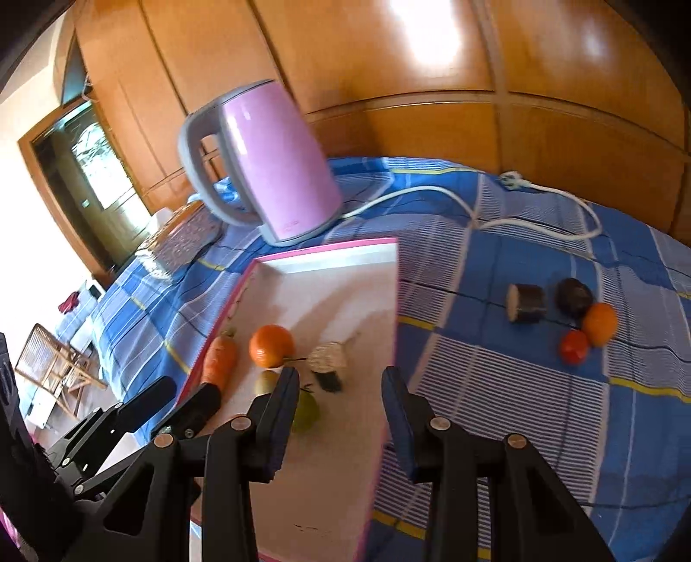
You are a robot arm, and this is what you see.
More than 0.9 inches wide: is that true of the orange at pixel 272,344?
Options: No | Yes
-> Yes
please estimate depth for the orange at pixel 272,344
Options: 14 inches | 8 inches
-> 8 inches
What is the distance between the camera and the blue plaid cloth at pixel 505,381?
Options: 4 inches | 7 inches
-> 7 inches
